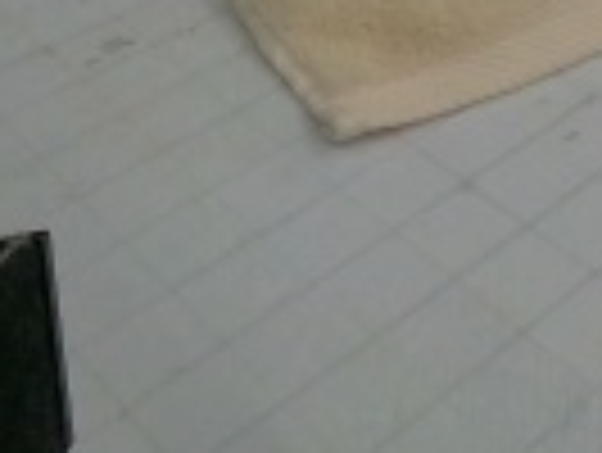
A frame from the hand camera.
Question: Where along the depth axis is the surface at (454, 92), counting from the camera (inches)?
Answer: 9.9

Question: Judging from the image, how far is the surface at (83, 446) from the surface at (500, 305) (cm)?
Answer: 8.7

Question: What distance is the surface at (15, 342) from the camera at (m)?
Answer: 0.093

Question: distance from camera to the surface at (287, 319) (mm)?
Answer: 205

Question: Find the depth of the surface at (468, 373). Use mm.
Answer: 192

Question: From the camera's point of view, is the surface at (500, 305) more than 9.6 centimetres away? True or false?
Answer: true

